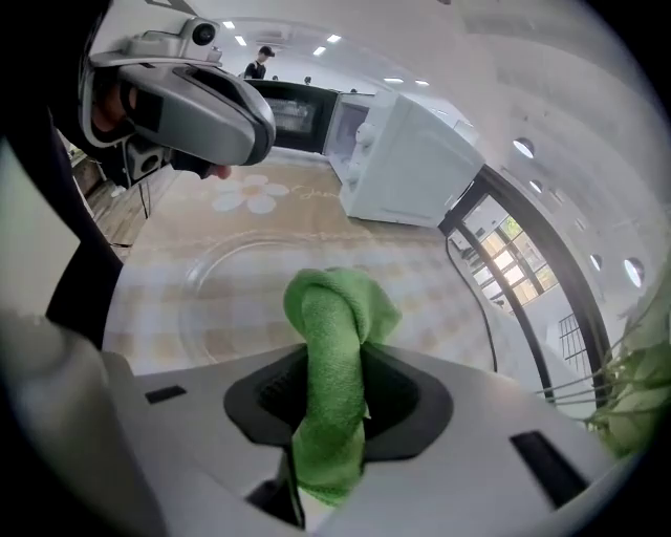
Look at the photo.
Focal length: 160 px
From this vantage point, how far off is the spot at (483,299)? 33.9 centimetres
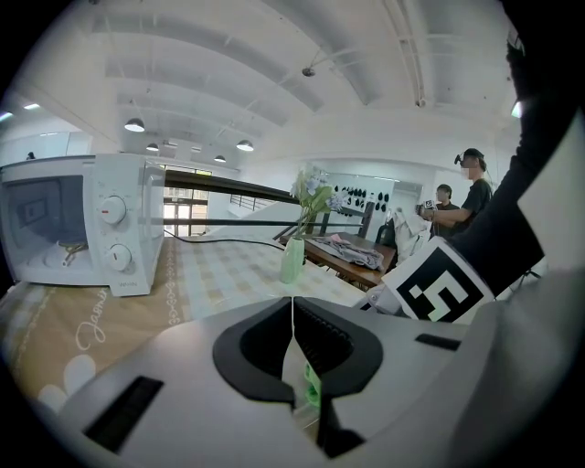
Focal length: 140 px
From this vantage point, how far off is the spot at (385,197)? 364.6 centimetres
